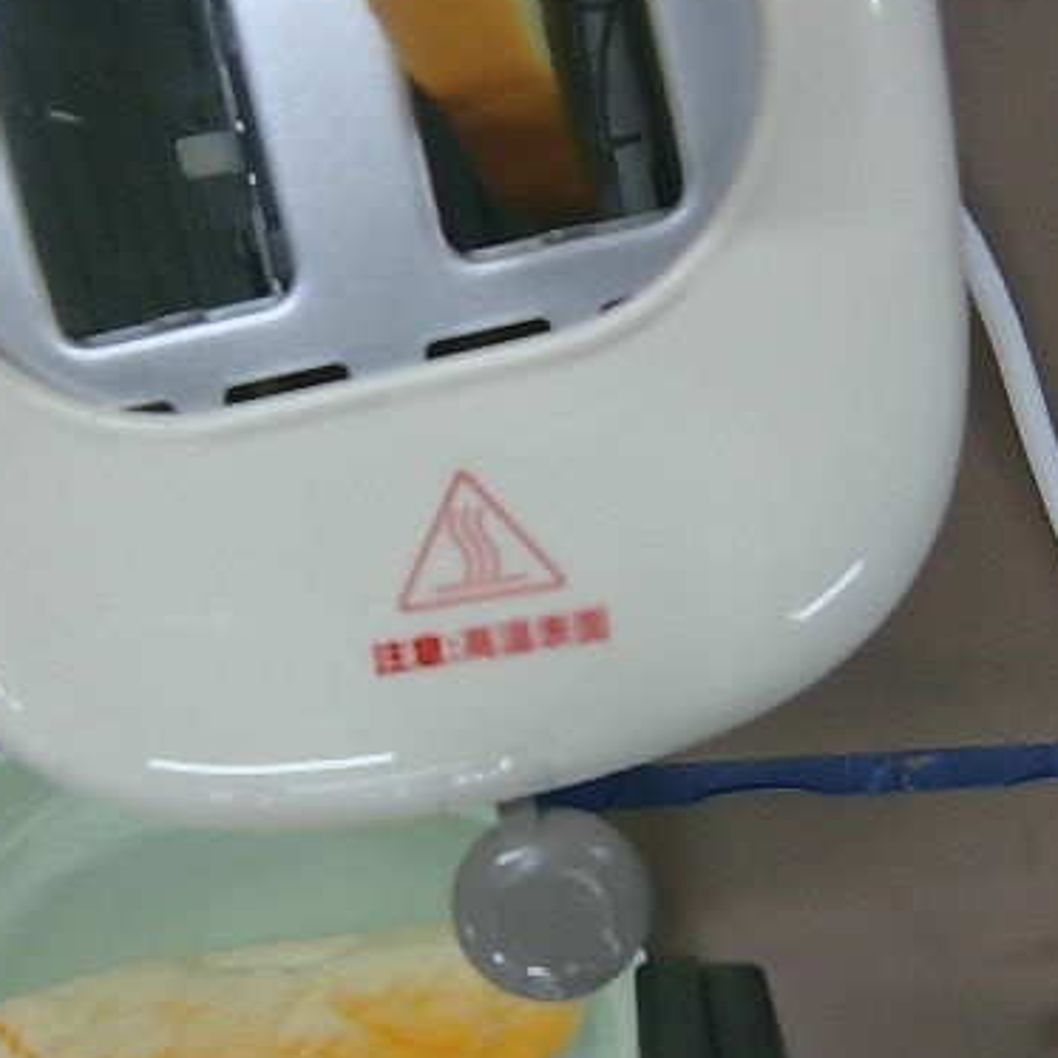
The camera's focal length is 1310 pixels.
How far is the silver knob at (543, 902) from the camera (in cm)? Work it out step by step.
Real span ≈ 2.5 cm
Endpoints: (451, 883), (651, 925)
Span in pixels = √((651 - 451)² + (925 - 883)²) = 204 px
Depth = focal length · real span / span in pixels = 1310 · 2.5 / 204 = 16.1 cm
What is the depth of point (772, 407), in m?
0.139
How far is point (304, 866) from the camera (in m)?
0.300
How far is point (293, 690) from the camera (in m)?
0.142
